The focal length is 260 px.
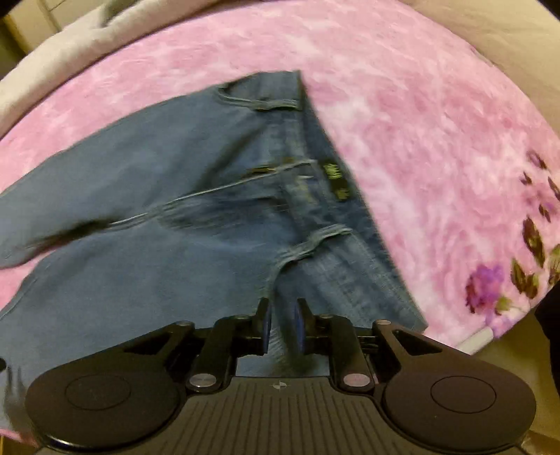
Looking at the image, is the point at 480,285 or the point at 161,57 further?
the point at 161,57

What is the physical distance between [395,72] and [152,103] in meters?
0.43

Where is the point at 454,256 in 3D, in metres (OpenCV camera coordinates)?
(0.191, 0.013, 0.243)

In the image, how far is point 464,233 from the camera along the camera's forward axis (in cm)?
25.0

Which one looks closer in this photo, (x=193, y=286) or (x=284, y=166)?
(x=193, y=286)

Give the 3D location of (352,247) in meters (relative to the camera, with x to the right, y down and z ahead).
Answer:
(0.068, 0.003, 0.241)

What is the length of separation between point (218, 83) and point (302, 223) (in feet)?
1.00

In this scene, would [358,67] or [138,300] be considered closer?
[138,300]

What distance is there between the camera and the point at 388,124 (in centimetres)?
31.6

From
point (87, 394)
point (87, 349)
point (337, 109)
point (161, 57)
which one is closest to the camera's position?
point (87, 394)

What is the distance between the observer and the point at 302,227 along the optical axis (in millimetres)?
248

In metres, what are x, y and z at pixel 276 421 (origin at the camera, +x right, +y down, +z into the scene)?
(-0.001, 0.037, 0.046)

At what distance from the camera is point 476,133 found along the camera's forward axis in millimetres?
304

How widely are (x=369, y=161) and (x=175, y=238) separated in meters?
0.23

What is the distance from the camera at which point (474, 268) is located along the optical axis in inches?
9.26

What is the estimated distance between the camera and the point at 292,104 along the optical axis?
29.8 cm

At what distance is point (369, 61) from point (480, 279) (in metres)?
0.41

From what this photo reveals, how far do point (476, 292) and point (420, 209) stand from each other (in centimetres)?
11.4

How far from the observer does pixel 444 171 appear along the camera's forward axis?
28.3 cm

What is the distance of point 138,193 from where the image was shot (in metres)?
0.26

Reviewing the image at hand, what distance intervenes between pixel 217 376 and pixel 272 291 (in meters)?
0.16

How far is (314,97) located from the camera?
1.123ft

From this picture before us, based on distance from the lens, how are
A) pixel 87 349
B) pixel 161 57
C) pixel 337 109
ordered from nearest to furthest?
pixel 87 349 < pixel 337 109 < pixel 161 57
